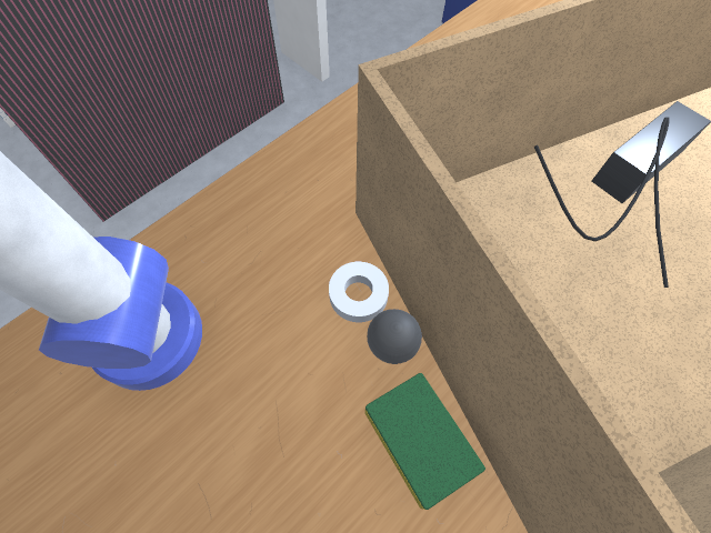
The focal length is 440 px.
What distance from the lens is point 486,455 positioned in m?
0.439

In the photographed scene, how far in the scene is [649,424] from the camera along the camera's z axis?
452mm

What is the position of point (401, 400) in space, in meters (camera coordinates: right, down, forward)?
(0.044, 0.130, 0.432)

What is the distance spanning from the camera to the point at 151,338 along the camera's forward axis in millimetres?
391

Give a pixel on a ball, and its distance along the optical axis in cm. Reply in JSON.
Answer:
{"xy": [394, 337], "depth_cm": 43.6}

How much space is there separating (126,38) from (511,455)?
135.6 centimetres

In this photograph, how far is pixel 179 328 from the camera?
1.502 ft

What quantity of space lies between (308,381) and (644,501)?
309 millimetres

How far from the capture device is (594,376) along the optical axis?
18.63 inches

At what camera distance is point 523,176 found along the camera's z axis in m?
0.595

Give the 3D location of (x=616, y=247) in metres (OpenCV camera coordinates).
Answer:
(0.312, -0.023, 0.546)

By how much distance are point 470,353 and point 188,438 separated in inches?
11.45

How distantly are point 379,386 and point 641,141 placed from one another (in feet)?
1.413

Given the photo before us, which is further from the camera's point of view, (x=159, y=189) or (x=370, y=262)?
(x=159, y=189)

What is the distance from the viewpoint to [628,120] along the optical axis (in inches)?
25.28

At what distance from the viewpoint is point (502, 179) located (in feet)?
1.943

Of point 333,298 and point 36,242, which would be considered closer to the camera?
point 36,242

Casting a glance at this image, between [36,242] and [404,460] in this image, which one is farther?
[404,460]

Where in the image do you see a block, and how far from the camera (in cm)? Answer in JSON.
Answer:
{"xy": [644, 149], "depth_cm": 54.4}
